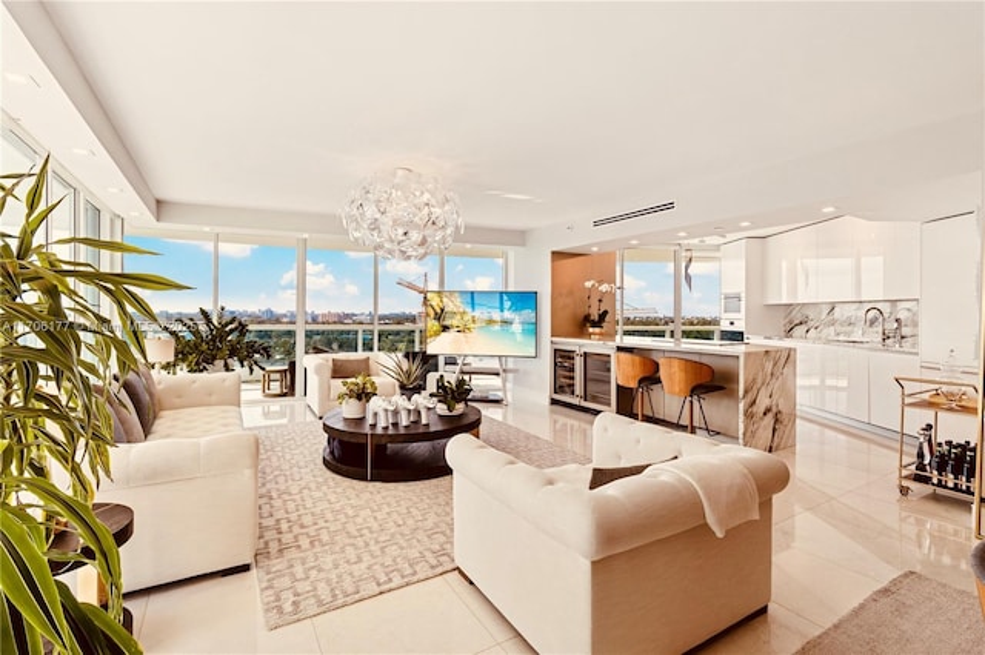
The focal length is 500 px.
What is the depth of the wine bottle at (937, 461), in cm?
345.7
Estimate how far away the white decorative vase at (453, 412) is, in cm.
434.2
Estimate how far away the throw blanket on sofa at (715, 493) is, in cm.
179.2
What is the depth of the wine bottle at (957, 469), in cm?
339.6
